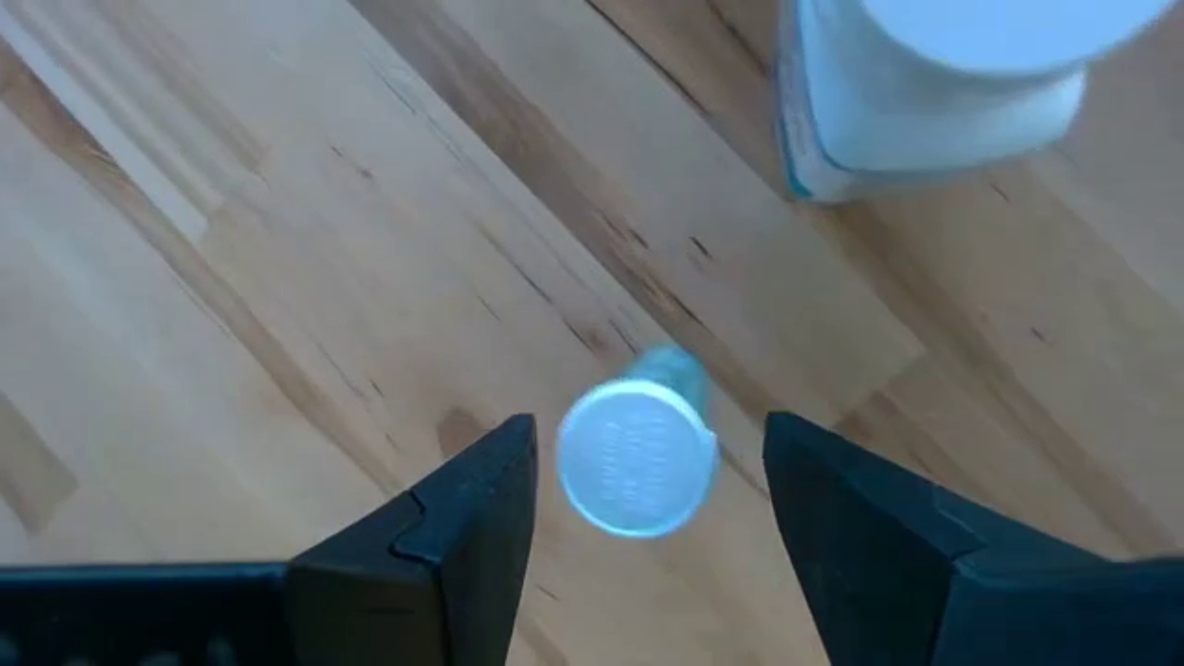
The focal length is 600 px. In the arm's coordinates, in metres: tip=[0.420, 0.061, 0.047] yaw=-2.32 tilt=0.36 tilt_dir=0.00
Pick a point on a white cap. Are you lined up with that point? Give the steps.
White cap: at (637, 459)
Going straight down, the gripper lands at: (661, 437)
Gap right in the image ≈ -0.003 m
Gap up in the image ≈ -0.001 m
Image right, in the arm's axes = (cos(yaw), sin(yaw)) = (cos(-2.32), sin(-2.32)) = (-0.681, -0.732)
Image up, in the arm's axes = (-sin(yaw), cos(yaw)) = (0.732, -0.681)
Move = gap right × image right + gap up × image up = -0.003 × (-0.681, -0.732) + (-0.001) × (0.732, -0.681) = (0.001, 0.003) m
Target = tip + move = (0.420, 0.061) + (0.001, 0.003) = (0.421, 0.064) m
Length of the move = √(0.001² + 0.003²) = 0.003 m
Lined up (within 0.02 m)? 0.003 < 0.02, so yes
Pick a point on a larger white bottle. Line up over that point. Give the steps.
Larger white bottle: at (925, 93)
Going straight down, the gripper lands at: (661, 437)
Gap right in the image ≈ 0.037 m
Gap up in the image ≈ 0.052 m
Image right, in the arm's axes = (cos(yaw), sin(yaw)) = (cos(-2.32), sin(-2.32)) = (-0.681, -0.732)
Image up, in the arm's axes = (-sin(yaw), cos(yaw)) = (0.732, -0.681)
Move = gap right × image right + gap up × image up = 0.037 × (-0.681, -0.732) + 0.052 × (0.732, -0.681) = (0.013, -0.062) m
Target = tip + move = (0.420, 0.061) + (0.013, -0.062) = (0.433, -0.001) m
Length of the move = √(0.013² + (-0.062)²) = 0.063 m
Lined up already (within 0.02 m)? 0.063 ≥ 0.02, so no
